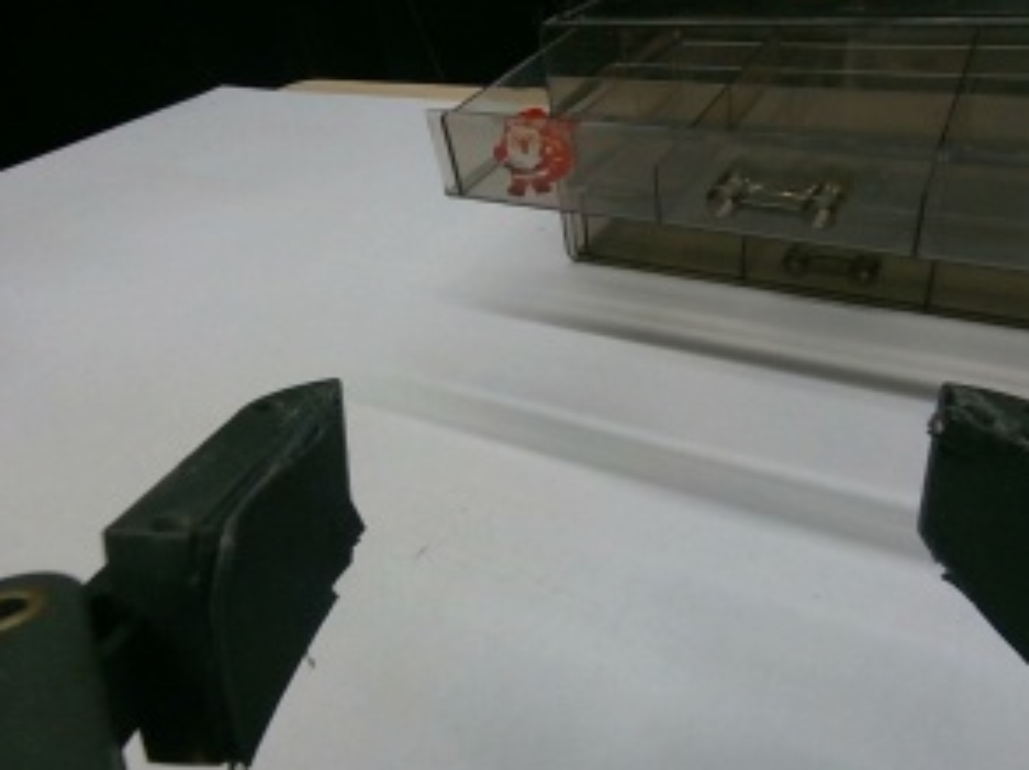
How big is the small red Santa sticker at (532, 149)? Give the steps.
Actual span ≈ 2.5 cm
Edge pixels: (527, 110), (539, 189)
Apparent span = √((539 − 527)² + (189 − 110)²) = 80 px
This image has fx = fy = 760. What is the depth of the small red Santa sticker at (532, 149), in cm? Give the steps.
Depth = focal length × actual span ÷ apparent span = 760 × 2.5 ÷ 80 = 23.8 cm
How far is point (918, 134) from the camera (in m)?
0.27
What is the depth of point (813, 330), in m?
0.29
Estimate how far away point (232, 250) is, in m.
0.41
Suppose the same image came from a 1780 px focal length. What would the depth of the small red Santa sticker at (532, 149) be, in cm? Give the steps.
Depth = focal length × actual span ÷ apparent span = 1780 × 2.5 ÷ 80 = 55.6 cm
